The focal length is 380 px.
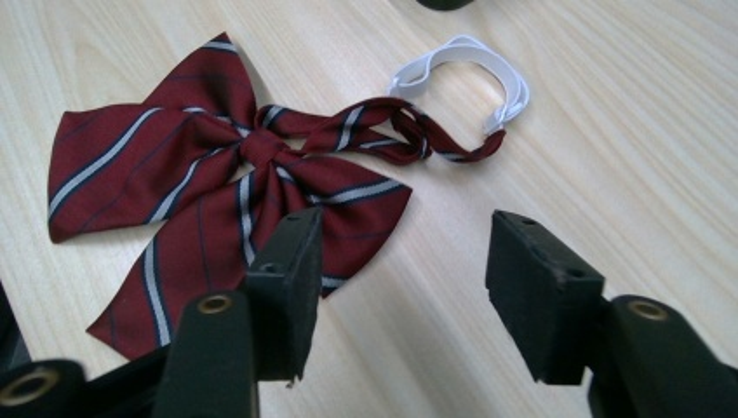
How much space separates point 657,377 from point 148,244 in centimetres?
16.2

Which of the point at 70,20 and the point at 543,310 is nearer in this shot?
the point at 543,310

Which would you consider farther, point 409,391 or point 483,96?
point 483,96

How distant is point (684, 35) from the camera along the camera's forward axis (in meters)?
0.204

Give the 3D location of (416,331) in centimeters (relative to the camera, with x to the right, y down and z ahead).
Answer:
(2.0, 5.0, 15.3)

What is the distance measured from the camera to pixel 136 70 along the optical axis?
186 millimetres

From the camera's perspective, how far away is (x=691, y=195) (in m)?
0.176

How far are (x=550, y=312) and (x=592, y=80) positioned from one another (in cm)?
16.9

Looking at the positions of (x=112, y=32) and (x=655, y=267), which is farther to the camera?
(x=112, y=32)

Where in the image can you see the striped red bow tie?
[216, 187]

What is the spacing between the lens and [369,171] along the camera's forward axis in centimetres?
15.8

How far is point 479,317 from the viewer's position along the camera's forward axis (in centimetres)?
15.6

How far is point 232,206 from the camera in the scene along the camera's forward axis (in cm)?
15.6

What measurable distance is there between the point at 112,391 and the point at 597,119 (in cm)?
21.3

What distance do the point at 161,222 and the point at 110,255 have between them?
0.95 inches

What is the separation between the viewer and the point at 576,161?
0.589 ft

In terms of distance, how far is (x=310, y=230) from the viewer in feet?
0.295

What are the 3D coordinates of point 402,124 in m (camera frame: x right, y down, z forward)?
(0.015, -0.037, 0.166)
